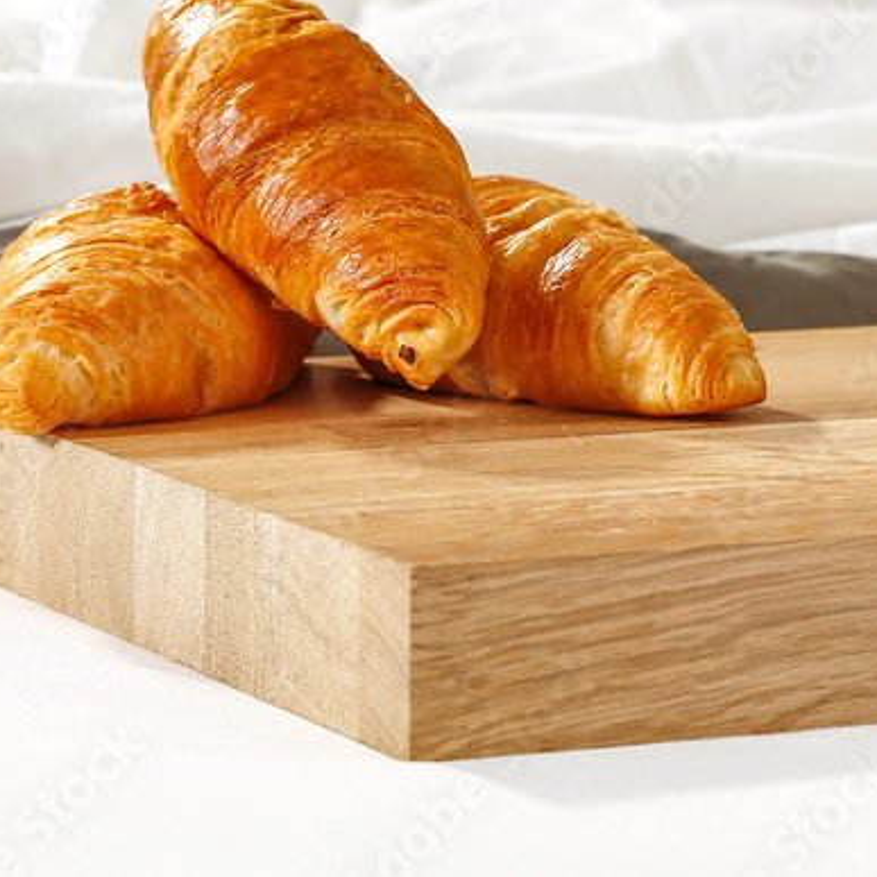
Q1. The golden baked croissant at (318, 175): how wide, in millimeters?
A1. Roughly 65 mm.

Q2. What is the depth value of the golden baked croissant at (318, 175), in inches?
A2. I'd estimate 38.2 in.

